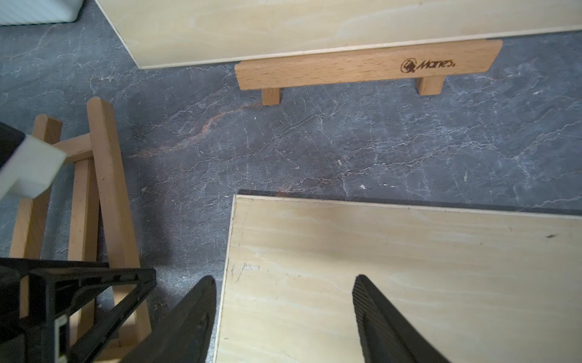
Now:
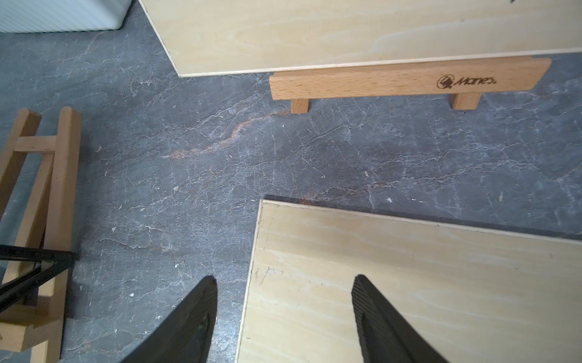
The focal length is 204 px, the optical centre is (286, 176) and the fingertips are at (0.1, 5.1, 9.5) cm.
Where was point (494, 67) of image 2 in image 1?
[452, 49]
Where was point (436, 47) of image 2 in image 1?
[398, 31]
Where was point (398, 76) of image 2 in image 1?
[363, 61]
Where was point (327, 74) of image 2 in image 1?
[293, 61]
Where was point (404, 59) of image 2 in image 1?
[368, 44]
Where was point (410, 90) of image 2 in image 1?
[376, 75]
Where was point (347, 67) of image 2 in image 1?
[314, 54]
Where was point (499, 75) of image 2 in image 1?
[457, 58]
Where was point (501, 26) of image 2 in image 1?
[456, 9]
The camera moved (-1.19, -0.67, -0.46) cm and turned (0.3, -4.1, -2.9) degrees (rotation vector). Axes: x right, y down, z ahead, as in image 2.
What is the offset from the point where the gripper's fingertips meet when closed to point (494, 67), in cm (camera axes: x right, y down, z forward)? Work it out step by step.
In image 1: (452, 49)
Lens distortion: small, but non-square pixels can throw off triangulation
Estimated depth ~ 14.7 cm
Right of the camera ~ 15.1 cm
Down from the camera ~ -7.4 cm
From the fingertips = (right, down, depth) - fingertips = (15.1, -7.4, 14.7) - (0.1, 5.1, 9.5) = (15.0, -12.5, 5.2) cm
Between the fingers? no
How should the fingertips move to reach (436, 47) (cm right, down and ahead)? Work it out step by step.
In image 1: (398, 31)
Lens distortion: small
With the camera's turn undone = (398, 31) rotated by (-0.3, 4.1, 2.9) degrees = (425, 33)
Parallax in y = 33 - 47 = -14 px
Pixels from centre = 33 - 176 = -143 px
Depth = (focal length * move down - pixels from centre * move ahead) / parallax = (204 * (-0.67) - (-143) * (-0.46)) / (-14) = (-136.68 - 65.78) / (-14) = -202.46 / (-14) = 14.5 cm
Right of the camera ~ 10.8 cm
Down from the camera ~ -8.7 cm
From the fingertips = (right, down, depth) - fingertips = (10.8, -8.7, 14.5) - (0.1, 5.1, 9.5) = (10.7, -13.8, 5.0) cm
Between the fingers? no
